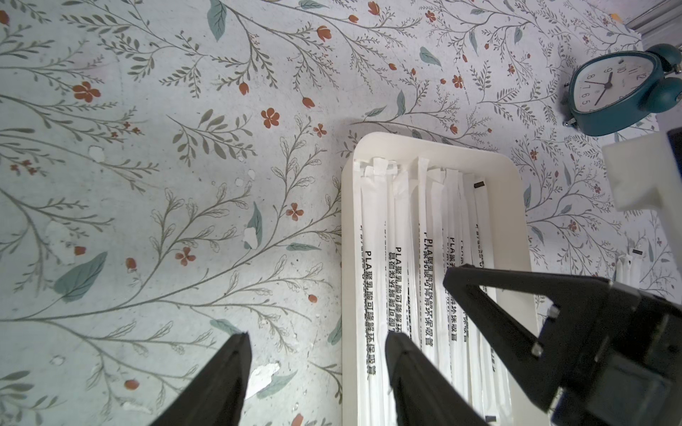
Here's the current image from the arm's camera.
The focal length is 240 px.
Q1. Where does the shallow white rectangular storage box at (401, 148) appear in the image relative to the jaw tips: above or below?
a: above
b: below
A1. a

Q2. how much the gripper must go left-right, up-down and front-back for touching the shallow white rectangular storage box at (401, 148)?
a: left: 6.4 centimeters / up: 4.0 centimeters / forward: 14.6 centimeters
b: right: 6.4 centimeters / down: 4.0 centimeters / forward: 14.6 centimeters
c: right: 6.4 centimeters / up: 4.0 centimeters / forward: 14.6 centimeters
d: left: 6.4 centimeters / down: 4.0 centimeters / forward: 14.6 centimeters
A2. c

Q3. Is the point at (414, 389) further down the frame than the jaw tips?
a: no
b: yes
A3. b

